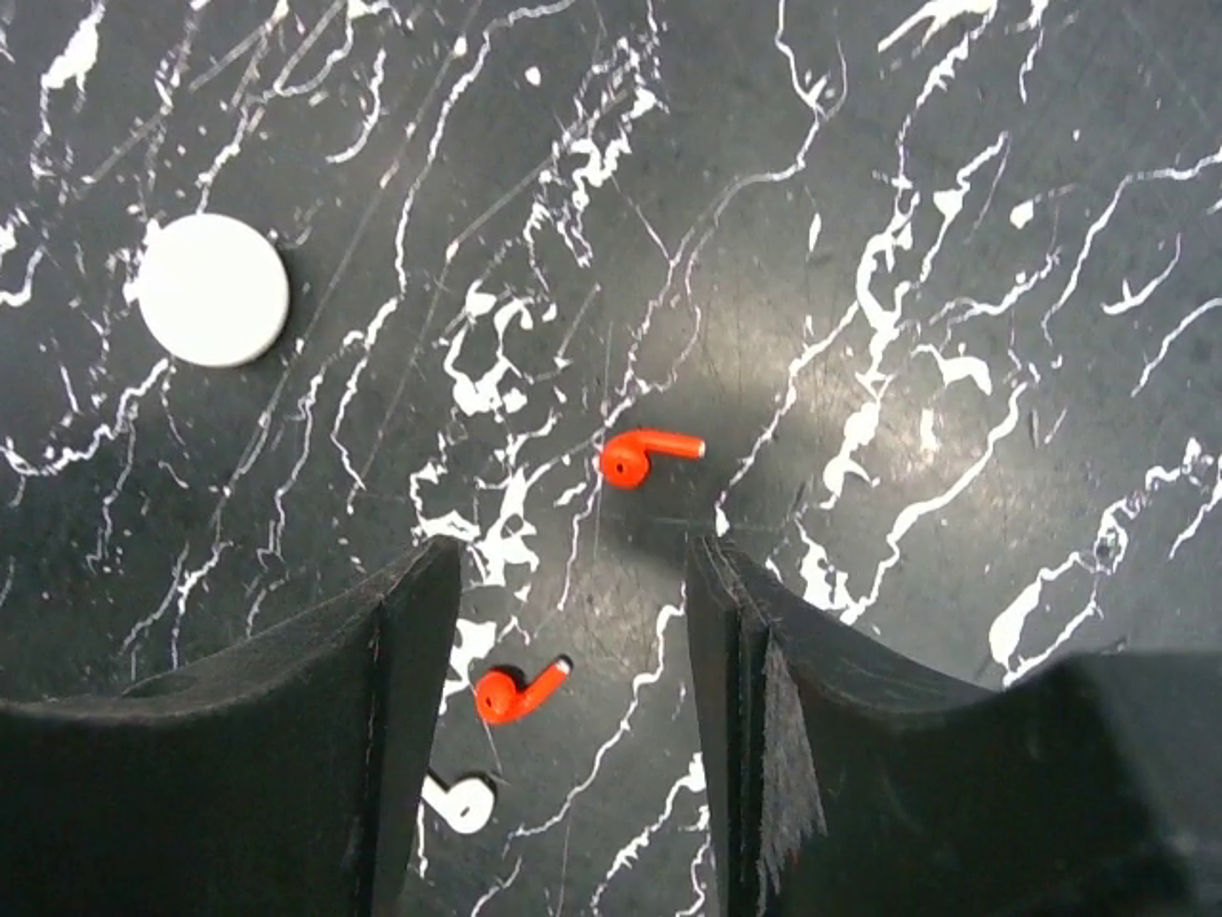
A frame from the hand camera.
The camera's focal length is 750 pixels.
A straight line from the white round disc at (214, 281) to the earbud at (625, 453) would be 14.8 centimetres long.
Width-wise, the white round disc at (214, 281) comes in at 5.1 centimetres.
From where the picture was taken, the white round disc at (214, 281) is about 24.7 centimetres away.
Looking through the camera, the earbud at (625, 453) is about 23.2 centimetres away.
